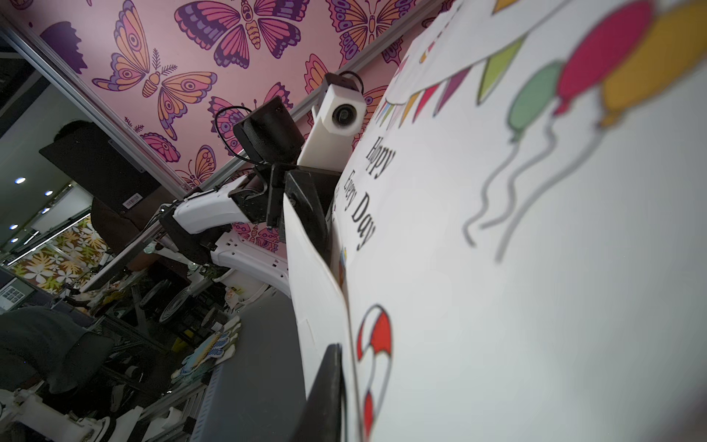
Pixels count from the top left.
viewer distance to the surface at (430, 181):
67 mm
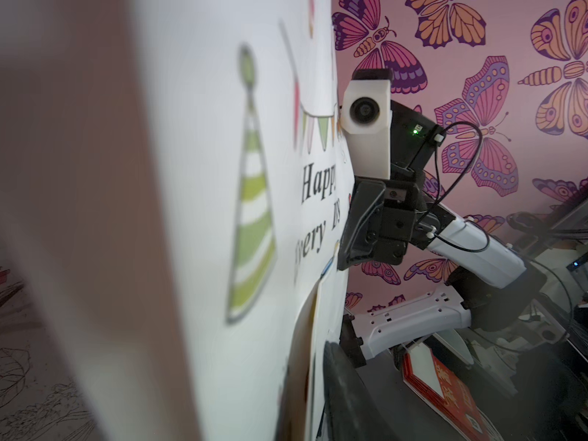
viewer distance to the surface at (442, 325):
430 mm
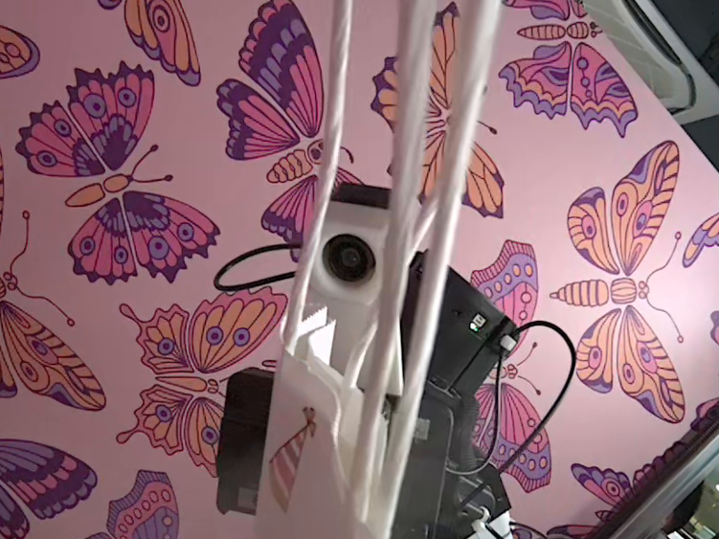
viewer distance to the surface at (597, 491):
785 mm
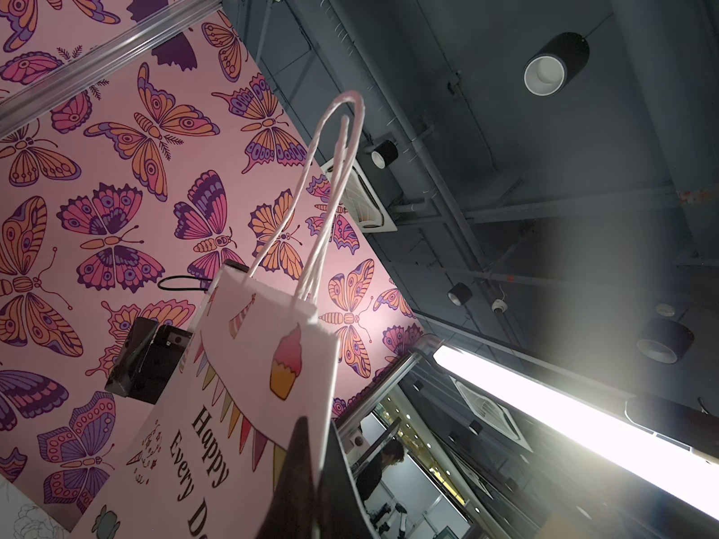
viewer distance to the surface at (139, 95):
600 mm
